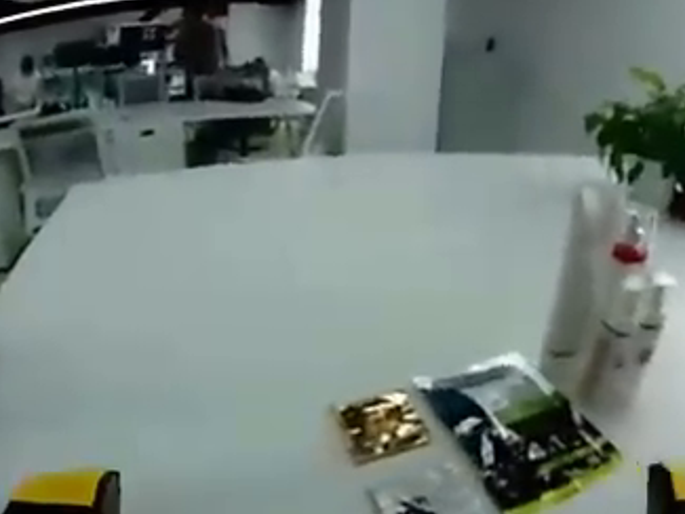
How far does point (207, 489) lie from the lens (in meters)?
0.27

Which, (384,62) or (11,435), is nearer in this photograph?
(11,435)

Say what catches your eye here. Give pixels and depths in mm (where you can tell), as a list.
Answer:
- white table (220,312): 483 mm
- small clear sachet (418,508)
- gold sachet (382,424): 333 mm
- green-and-black packet (519,432): 311 mm

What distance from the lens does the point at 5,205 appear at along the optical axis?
6.368 ft

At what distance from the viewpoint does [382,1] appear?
2656mm

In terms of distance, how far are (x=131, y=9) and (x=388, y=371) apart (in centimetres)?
488.1

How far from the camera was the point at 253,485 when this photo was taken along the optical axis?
0.905 ft

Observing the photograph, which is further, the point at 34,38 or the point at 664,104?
the point at 34,38

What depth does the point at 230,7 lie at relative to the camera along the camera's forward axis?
4282 mm

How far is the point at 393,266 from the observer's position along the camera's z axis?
23.39 inches

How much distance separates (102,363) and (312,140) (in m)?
1.69

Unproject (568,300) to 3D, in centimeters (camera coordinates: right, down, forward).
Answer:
(18.8, 3.6, 34.0)

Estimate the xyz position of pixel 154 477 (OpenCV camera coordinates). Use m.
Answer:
(-0.139, 0.157, 0.275)

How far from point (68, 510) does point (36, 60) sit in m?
5.22

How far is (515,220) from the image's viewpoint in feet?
2.60

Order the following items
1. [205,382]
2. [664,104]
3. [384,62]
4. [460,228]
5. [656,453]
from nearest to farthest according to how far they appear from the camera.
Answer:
[656,453] → [205,382] → [460,228] → [664,104] → [384,62]

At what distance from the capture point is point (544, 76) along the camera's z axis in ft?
9.04

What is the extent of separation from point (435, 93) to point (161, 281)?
2.94 m
